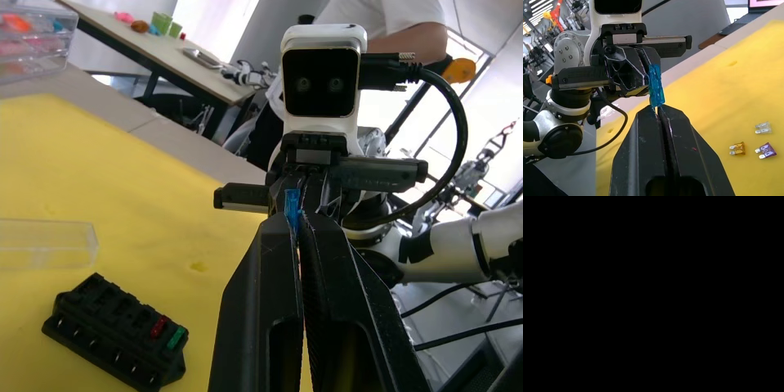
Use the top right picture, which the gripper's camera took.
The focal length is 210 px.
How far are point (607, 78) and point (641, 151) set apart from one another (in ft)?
0.360

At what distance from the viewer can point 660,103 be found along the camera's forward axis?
87mm

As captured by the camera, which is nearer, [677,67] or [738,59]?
[738,59]

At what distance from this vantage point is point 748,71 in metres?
0.415

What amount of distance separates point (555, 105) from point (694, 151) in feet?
0.921

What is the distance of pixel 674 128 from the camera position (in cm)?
7.4

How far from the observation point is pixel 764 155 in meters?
0.263

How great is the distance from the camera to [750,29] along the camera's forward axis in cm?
60.6

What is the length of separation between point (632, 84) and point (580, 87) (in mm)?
62

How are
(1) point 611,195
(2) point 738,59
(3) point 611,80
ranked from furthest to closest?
(2) point 738,59, (3) point 611,80, (1) point 611,195

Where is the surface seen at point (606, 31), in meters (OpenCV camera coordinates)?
(-0.038, -0.053, 0.168)

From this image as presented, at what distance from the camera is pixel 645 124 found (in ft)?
0.251

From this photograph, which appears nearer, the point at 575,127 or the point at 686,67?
the point at 575,127

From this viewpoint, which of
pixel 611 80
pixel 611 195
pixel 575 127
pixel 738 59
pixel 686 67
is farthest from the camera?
pixel 686 67

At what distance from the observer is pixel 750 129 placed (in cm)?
30.6

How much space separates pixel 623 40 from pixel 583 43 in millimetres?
101

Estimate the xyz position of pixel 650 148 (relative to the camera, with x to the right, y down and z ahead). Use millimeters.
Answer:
(-1, 15, 66)

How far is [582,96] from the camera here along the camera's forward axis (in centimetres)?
29.7

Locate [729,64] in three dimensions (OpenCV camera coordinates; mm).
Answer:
(163, -73, 470)

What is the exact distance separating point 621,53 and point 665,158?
0.266ft

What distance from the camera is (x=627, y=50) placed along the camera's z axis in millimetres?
124

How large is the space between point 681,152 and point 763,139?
25.7 centimetres

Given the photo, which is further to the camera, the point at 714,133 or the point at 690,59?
the point at 690,59
